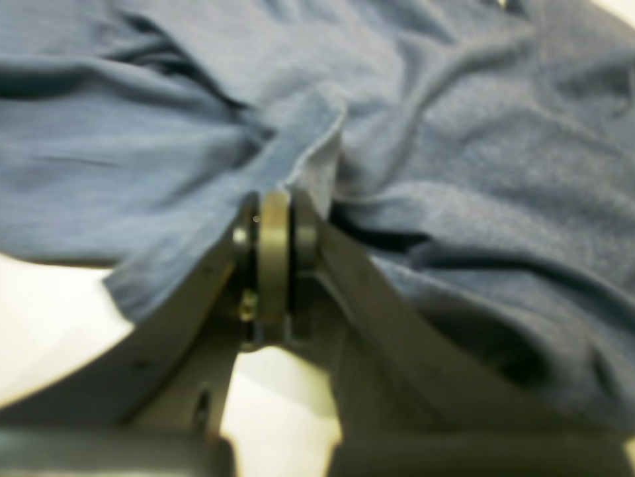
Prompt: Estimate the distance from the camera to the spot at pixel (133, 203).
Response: 199 millimetres

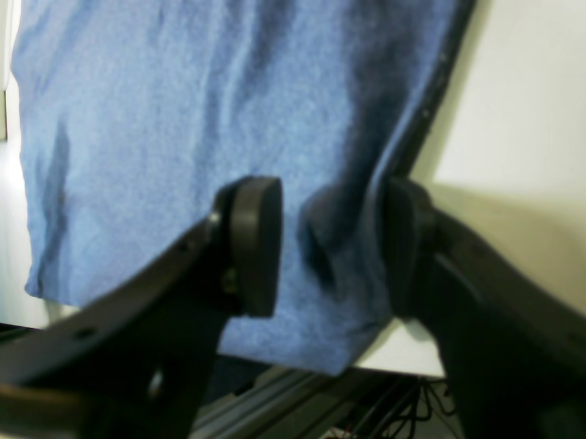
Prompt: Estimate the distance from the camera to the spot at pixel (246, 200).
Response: 89 millimetres

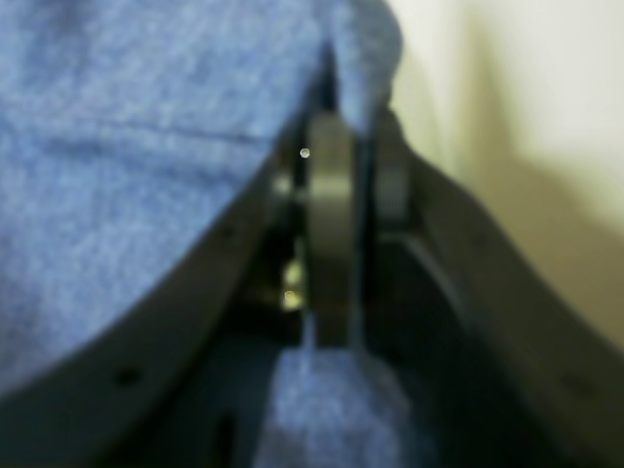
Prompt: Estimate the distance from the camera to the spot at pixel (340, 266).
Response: 92 millimetres

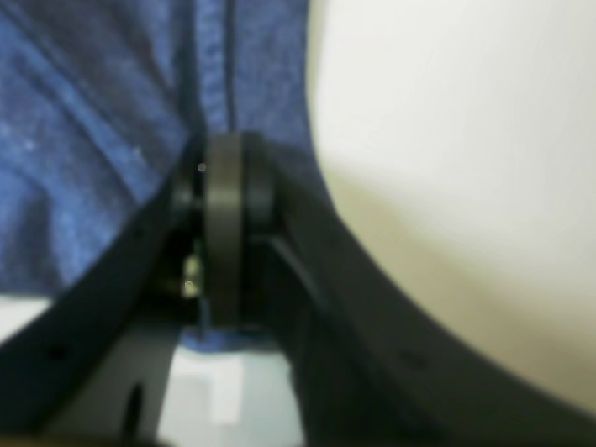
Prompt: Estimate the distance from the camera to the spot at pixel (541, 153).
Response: 115 millimetres

